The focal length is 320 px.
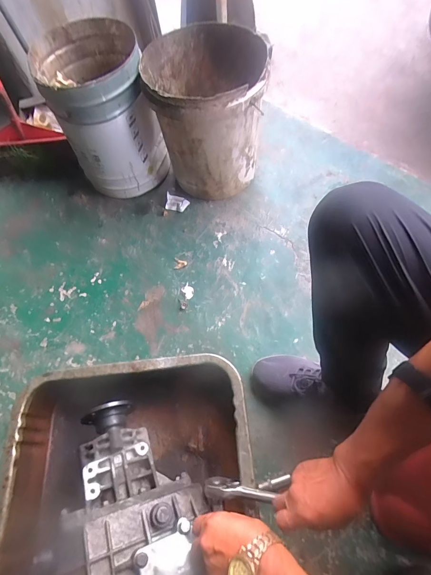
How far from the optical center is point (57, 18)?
3.161 feet

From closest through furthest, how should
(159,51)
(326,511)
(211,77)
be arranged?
(326,511) → (159,51) → (211,77)

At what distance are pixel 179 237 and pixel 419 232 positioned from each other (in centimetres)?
62.8

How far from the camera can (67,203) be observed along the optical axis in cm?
96.7

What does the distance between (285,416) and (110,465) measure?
1.101 ft

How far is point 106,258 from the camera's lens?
2.795 ft

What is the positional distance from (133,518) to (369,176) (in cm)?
93.1

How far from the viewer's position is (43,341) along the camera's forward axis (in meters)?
0.776

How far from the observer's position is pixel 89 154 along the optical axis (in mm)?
809

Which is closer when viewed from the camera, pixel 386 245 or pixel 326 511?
pixel 386 245

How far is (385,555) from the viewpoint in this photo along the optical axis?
0.542 m

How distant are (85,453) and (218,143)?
0.692 m

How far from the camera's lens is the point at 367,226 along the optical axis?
1.154 feet

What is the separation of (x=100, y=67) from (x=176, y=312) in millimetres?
679

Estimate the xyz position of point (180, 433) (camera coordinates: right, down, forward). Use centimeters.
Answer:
(-7.0, 29.2, 64.5)

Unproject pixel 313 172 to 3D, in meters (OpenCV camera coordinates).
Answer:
(0.283, -0.331, 0.931)

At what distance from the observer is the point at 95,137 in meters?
0.761

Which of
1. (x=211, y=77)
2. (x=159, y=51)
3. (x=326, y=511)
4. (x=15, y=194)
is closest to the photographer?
(x=326, y=511)

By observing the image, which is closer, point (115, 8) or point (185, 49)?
point (185, 49)

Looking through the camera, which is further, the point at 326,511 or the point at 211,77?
the point at 211,77

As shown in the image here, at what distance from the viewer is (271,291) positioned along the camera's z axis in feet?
2.612

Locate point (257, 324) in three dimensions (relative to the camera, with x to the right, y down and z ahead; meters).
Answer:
(0.098, 0.088, 0.757)

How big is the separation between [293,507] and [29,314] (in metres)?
0.719
